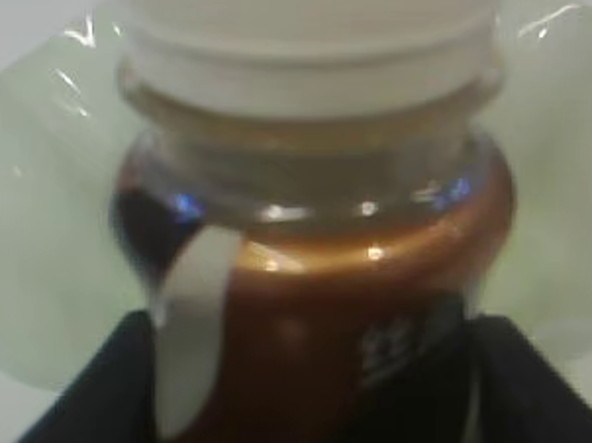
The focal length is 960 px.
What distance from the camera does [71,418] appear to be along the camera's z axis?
0.094 m

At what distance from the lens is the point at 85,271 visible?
27.8cm

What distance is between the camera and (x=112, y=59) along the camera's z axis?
0.314 metres

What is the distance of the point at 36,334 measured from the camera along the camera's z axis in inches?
9.78

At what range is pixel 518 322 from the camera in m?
0.266

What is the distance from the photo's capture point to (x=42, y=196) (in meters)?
0.283

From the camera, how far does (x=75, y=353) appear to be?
251mm

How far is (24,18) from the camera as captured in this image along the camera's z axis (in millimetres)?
446
